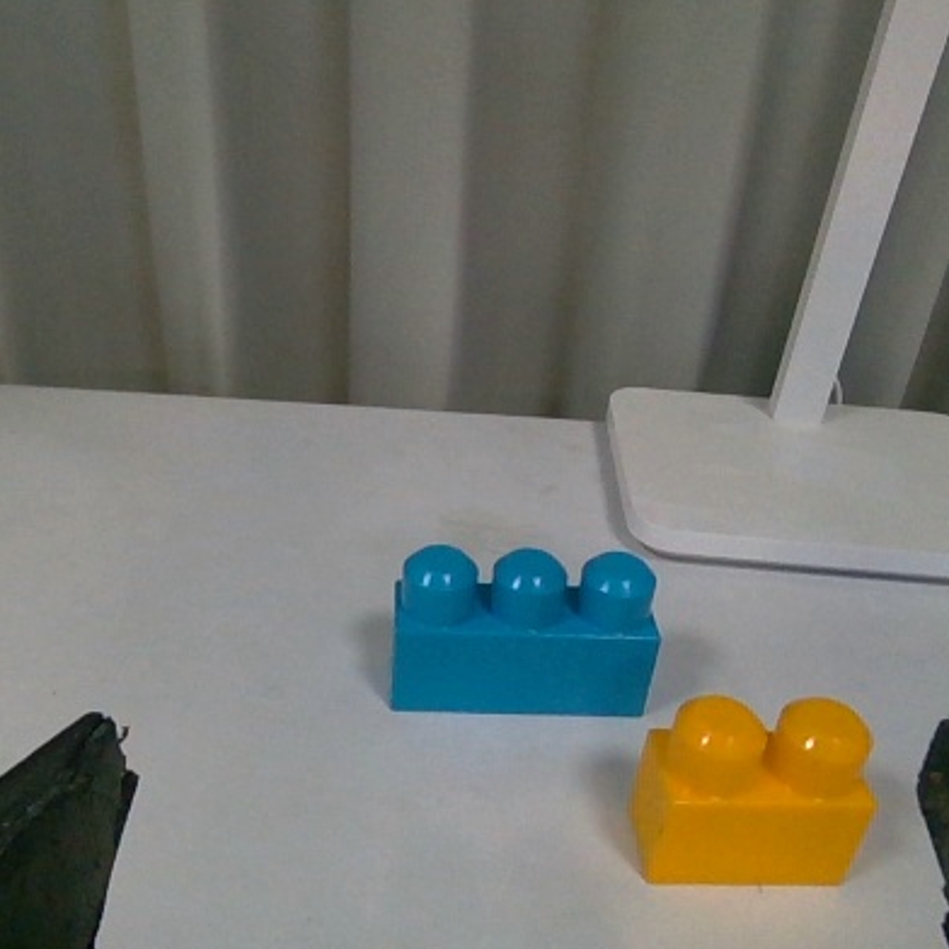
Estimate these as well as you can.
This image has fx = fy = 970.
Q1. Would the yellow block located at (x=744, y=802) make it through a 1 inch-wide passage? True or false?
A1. False

